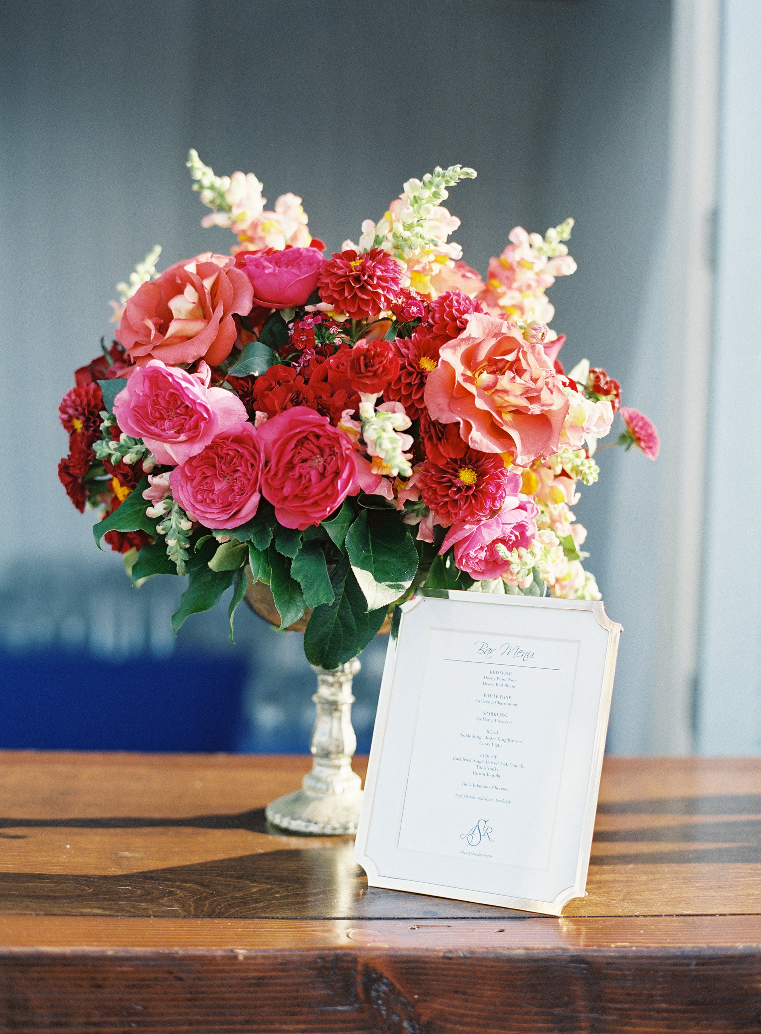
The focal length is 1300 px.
How broad is the floral arrangement? Measure in cm. Tell me briefly.
Close to 39 cm.
To grasp the pink rose bloom at pixel <498, 391>, what opening width is needed? Measure in cm. Tell me briefly.
Roughly 9 cm.
I'm curious how wide the white menu card is. Measure in cm. Tell me briefly.
Approximately 15 cm.
Estimate the camera's range to the pink rose bloom at pixel <498, 391>. Measure in cm. Tell me briefly.
80 cm from the camera.
Measure how far the pink rose bloom at pixel <498, 391> and the green leaf at pixel <341, 622> are from each other. Measure in cm. Tell me briefly.
roughly 19 cm
Tell me how far into the scene the red zinnia at pixel <467, 486> sits, measured from the camera. Measure in cm. Tell me briefly.
Looks like 82 cm.
how long is the red zinnia at pixel <467, 486> actually, not in the image
Measure in cm. Tell me briefly.
Looks like 6 cm.
